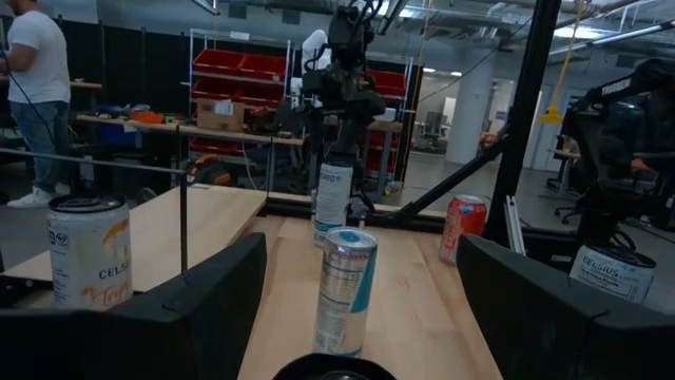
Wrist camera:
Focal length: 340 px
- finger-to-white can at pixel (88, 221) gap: 26.1 cm
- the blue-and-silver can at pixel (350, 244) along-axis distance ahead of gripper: 18.7 cm
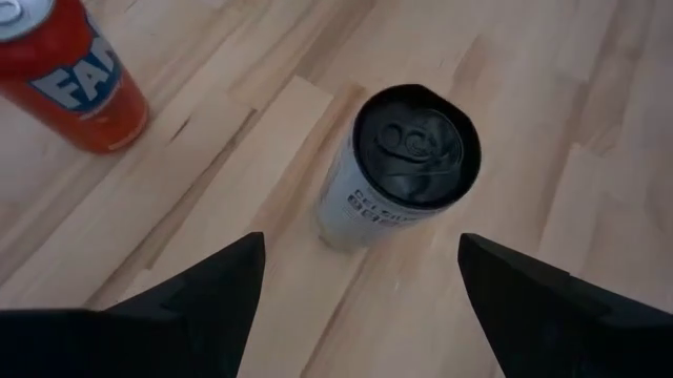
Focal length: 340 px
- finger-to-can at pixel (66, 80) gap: 18.9 cm
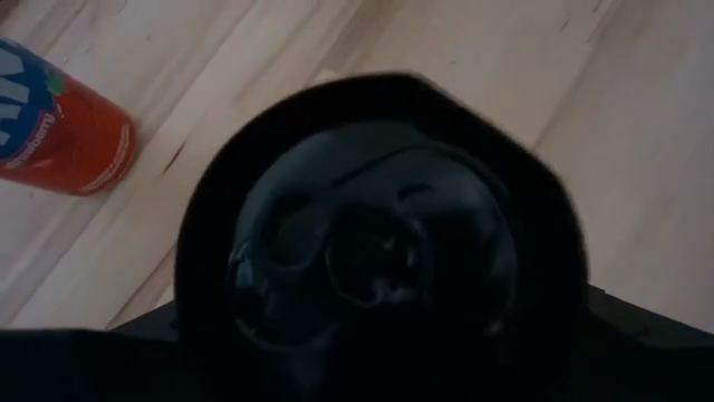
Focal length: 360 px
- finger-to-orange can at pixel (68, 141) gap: 18.4 cm
